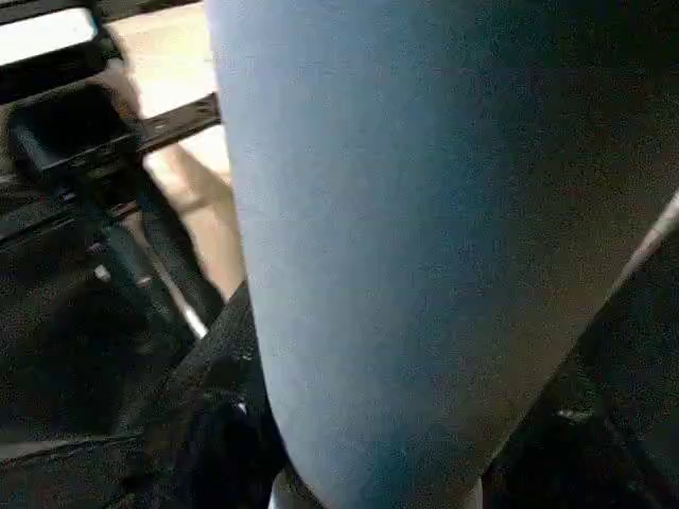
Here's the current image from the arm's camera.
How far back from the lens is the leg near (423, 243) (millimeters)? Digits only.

44

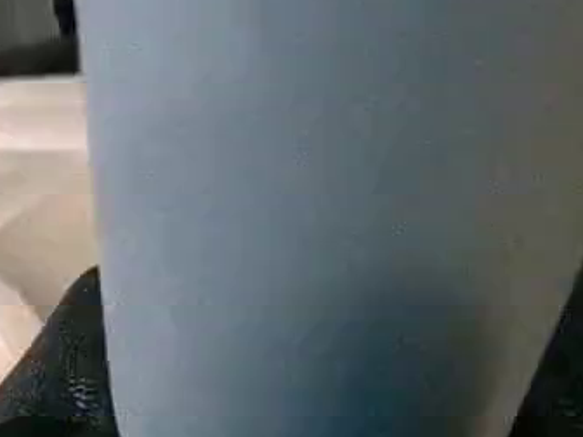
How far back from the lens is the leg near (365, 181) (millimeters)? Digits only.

49

